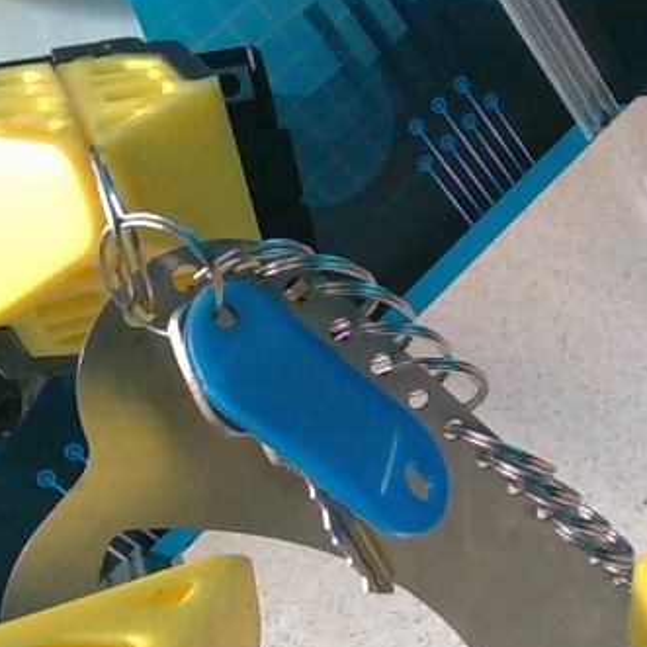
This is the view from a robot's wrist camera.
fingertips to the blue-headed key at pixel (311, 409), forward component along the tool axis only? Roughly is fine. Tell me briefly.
About 3cm along the axis.
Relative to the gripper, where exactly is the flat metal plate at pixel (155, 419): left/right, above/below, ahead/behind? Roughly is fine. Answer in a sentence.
It needs 5cm left, 0cm up and 3cm forward.
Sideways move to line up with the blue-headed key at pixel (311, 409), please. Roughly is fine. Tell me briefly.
For the blue-headed key at pixel (311, 409): 2cm left.
